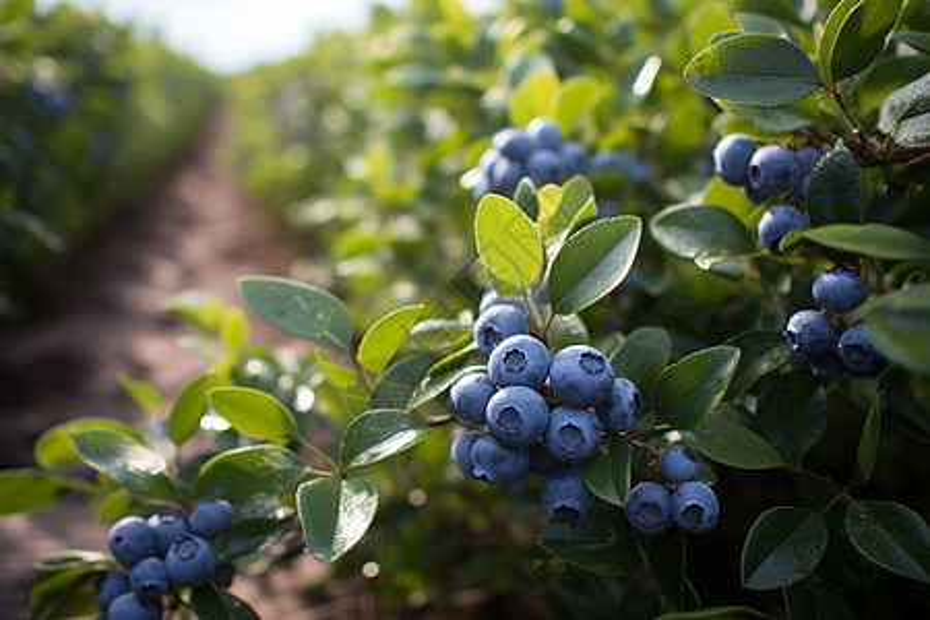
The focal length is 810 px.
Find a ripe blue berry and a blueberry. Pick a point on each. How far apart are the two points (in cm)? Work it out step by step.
Ripe blue berry: pixel (517, 416), depth: about 19.5 cm
Blueberry: pixel (581, 377), depth: about 19.7 cm
Gap across the image: about 1.8 cm
Depth gap = 19.7 - 19.5 = 0.2 cm
Total distance = sqrt(gap across the image^2 + depth gap^2) = sqrt(1.8^2 + 0.2^2) = 1.8 cm
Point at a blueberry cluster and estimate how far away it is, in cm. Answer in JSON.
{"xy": [536, 410], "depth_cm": 19.6}
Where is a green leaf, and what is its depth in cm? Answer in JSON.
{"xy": [753, 71], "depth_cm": 21.9}
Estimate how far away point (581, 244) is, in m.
0.214
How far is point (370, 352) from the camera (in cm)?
23.4
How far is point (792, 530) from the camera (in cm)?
21.3
